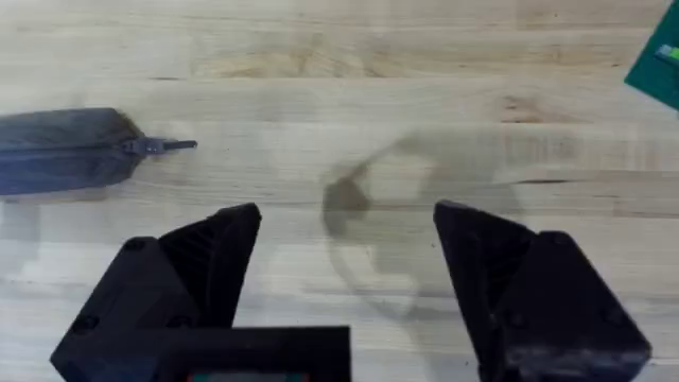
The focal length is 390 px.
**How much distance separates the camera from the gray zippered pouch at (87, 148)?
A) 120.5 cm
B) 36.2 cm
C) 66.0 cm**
B

